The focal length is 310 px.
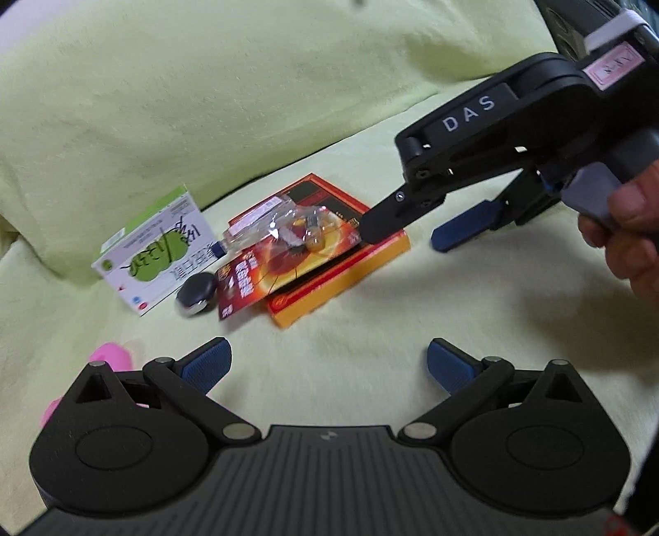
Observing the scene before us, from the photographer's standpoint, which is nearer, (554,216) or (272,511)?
(272,511)

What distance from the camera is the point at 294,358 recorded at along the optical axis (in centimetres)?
19.0

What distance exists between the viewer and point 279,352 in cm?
19.7

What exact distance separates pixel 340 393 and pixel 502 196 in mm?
160

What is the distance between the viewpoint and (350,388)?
163mm

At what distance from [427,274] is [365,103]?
0.358 meters

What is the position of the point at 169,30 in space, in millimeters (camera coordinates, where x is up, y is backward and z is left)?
(318, -279, 214)

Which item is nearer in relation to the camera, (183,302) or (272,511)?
(272,511)

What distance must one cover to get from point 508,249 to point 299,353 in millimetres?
161

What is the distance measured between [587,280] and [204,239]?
1.087 ft

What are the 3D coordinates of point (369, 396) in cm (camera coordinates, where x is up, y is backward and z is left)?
(-7.0, -15.5, -2.2)

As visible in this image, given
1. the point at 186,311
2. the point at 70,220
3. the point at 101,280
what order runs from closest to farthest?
1. the point at 186,311
2. the point at 70,220
3. the point at 101,280

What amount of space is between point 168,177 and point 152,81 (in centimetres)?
14.0

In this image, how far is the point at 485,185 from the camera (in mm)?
249

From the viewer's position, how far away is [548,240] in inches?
7.17

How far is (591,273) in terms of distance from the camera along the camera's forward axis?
0.489 ft

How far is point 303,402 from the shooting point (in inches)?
6.50

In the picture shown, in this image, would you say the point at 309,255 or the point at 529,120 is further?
the point at 309,255

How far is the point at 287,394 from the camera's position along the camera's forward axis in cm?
17.2

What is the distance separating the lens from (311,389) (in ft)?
0.557

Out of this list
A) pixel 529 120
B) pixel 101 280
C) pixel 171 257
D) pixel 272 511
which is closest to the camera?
pixel 272 511

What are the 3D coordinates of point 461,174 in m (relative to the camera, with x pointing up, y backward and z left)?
(0.039, -0.118, -0.056)

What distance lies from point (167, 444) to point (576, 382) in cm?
10.9
